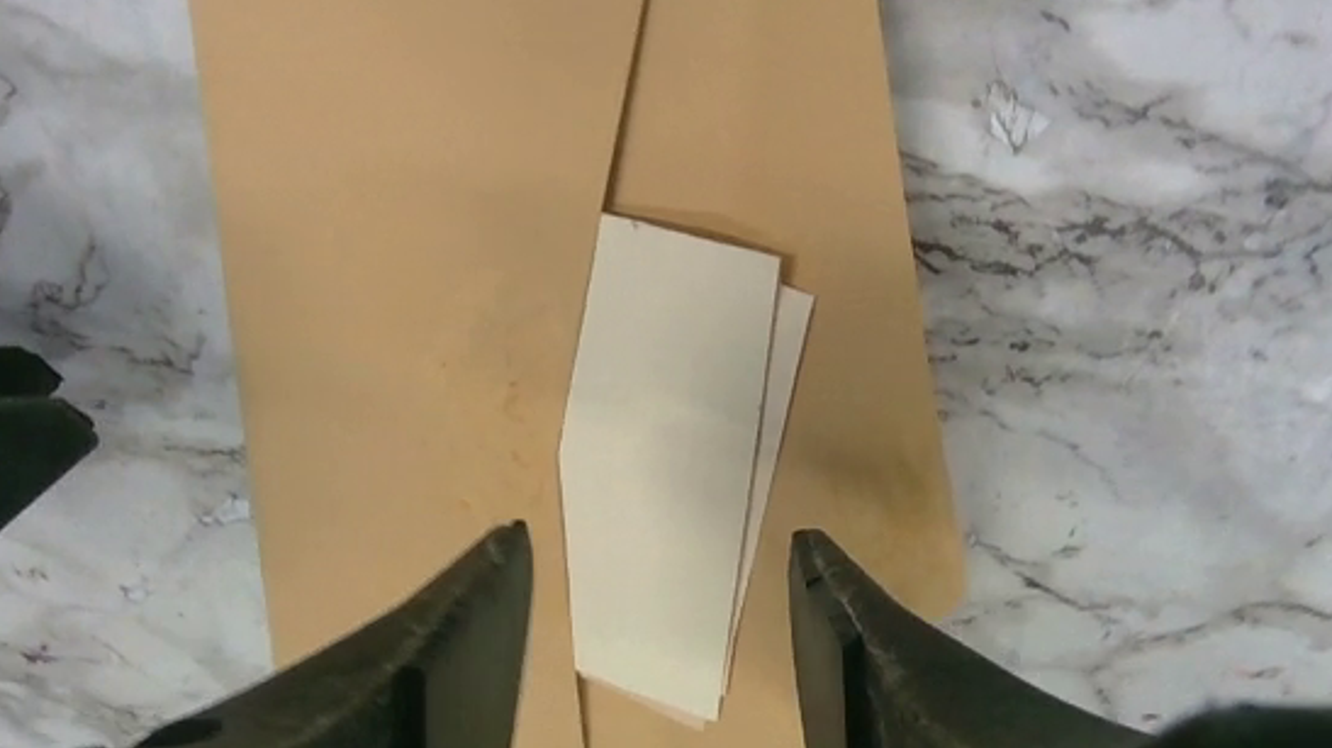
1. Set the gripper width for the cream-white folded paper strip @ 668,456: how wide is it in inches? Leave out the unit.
1.8
